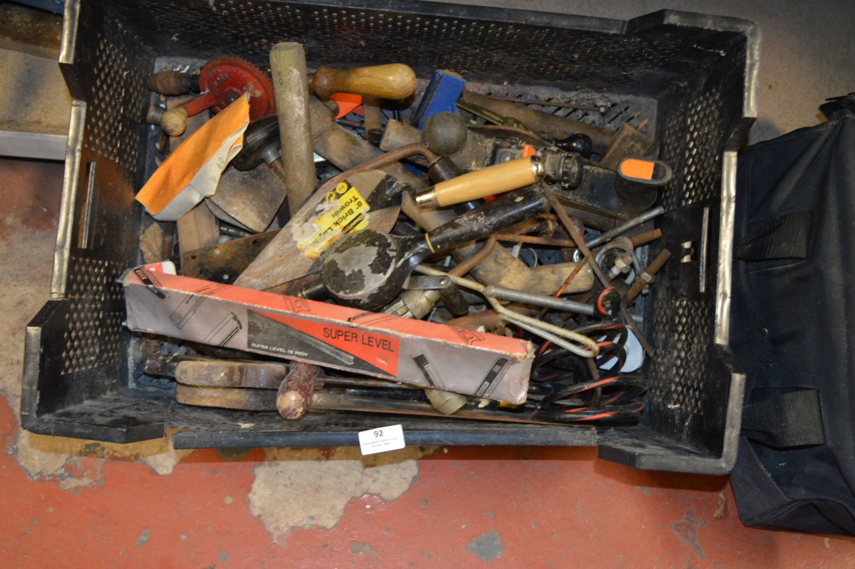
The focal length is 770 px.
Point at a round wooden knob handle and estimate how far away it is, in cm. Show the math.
Location: (366, 81)
Endpoints: (310, 81), (415, 80)
Size in pixels = sqrt((415 - 310)^2 + (81 - 80)^2) = 105 px
True size: about 11.0 cm
Depth = focal length * true size / size in pixels = 770 * 11.0 / 105 = 80.7 cm
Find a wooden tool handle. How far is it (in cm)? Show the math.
Location: (294, 120)
Endpoints: (286, 42), (296, 211)
Size in pixels = sqrt((296 - 286)^2 + (211 - 42)^2) = 169 px
True size: about 17.7 cm
Depth = focal length * true size / size in pixels = 770 * 17.7 / 169 = 80.6 cm
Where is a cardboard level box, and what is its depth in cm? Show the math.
Location: (327, 335)
Endpoints: (125, 294), (528, 373)
Size in pixels = sqrt((528 - 125)^2 + (373 - 294)^2) = 411 px
True size: about 40.4 cm
Depth = focal length * true size / size in pixels = 770 * 40.4 / 411 = 75.7 cm
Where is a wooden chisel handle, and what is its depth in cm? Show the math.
Location: (482, 183)
Endpoints: (416, 202), (542, 166)
Size in pixels = sqrt((542 - 416)^2 + (202 - 166)^2) = 131 px
True size: about 13.4 cm
Depth = focal length * true size / size in pixels = 770 * 13.4 / 131 = 78.8 cm
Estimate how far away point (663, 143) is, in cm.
91.3
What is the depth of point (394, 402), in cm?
82.0
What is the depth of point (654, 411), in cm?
87.2
